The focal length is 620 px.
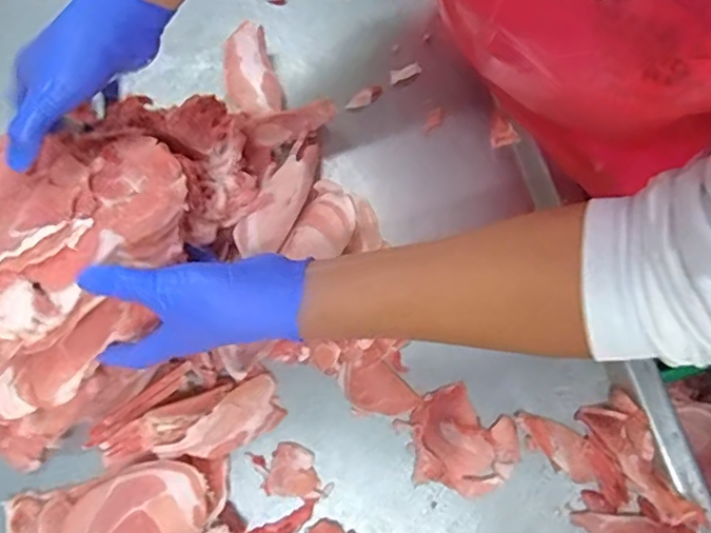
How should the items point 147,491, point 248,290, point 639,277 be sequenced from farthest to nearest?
point 147,491, point 248,290, point 639,277

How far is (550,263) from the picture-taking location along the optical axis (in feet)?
1.133

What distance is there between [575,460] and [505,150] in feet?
0.976

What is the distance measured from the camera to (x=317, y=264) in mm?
418

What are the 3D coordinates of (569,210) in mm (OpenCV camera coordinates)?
(128, -34, 369)

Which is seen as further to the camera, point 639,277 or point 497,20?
point 497,20

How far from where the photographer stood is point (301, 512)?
54.0 centimetres

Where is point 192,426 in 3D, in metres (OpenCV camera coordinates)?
(-0.138, 0.135, 0.519)

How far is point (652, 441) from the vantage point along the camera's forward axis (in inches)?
20.96

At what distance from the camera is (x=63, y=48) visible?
43.0cm

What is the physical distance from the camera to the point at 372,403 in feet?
1.827

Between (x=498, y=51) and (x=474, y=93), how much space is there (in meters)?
0.214

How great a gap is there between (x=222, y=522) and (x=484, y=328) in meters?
0.316

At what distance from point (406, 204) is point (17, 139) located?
0.338 m

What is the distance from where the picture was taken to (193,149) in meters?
0.540

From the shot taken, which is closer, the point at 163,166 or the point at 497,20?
the point at 497,20

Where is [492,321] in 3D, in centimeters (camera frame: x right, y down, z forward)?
(7.9, 3.2, 35.5)

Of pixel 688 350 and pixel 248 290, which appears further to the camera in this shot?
pixel 248 290

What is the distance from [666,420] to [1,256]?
559 millimetres

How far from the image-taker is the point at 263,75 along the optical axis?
0.625m

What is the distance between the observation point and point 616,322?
0.327 metres

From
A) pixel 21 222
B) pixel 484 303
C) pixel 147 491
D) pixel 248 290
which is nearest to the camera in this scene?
pixel 484 303

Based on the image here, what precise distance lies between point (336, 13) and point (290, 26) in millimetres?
51
